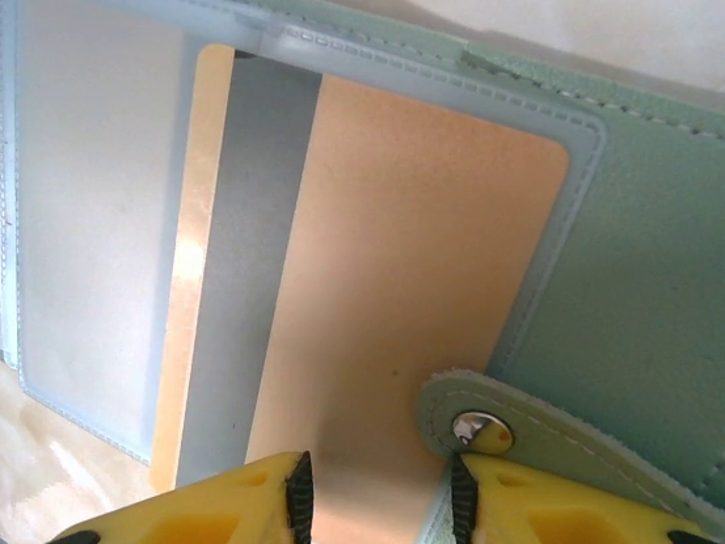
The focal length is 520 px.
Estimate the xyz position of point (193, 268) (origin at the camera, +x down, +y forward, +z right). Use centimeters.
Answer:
(-0.1, 9.8, -3.2)

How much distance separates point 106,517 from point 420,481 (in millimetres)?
48

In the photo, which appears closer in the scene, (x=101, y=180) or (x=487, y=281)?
(x=487, y=281)

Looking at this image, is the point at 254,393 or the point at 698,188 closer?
the point at 698,188

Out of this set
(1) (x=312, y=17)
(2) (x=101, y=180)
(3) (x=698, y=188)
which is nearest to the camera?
(3) (x=698, y=188)

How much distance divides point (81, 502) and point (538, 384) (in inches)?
5.54

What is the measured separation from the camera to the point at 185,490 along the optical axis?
75 millimetres

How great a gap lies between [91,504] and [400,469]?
0.11 meters

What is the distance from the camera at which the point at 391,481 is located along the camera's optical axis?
9.0 cm

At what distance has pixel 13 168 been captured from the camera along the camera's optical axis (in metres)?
0.12

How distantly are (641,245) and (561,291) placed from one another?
0.01 m

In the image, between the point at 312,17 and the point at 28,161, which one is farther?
the point at 28,161

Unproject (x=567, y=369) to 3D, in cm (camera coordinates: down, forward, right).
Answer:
(1.4, 7.4, 3.0)

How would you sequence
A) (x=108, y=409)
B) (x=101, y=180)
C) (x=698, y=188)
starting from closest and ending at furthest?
1. (x=698, y=188)
2. (x=101, y=180)
3. (x=108, y=409)

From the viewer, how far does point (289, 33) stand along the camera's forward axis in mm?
81

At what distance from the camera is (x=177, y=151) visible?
94 millimetres

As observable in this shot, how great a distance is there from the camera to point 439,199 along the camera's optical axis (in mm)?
76

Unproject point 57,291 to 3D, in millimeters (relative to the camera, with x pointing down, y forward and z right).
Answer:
(5, 121, -71)

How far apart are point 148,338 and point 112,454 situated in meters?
0.05

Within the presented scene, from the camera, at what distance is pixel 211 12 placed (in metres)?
0.09

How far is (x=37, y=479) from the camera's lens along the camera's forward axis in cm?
15.8

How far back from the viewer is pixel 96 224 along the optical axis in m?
0.11

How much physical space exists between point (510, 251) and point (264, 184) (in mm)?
41
